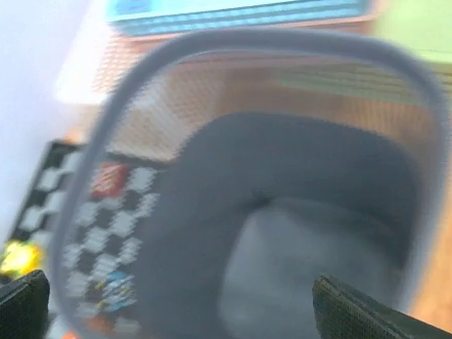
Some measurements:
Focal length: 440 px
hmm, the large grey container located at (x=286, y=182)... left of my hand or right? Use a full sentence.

To reach the large grey container located at (x=286, y=182), the hand has to go right.

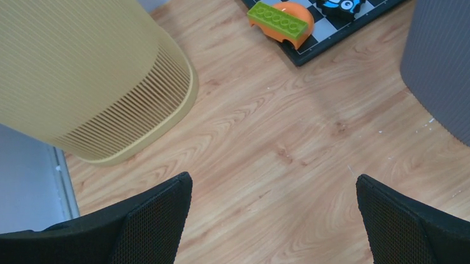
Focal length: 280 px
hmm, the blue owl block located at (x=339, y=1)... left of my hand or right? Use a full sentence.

To reach the blue owl block located at (x=339, y=1), the hand has to go right.

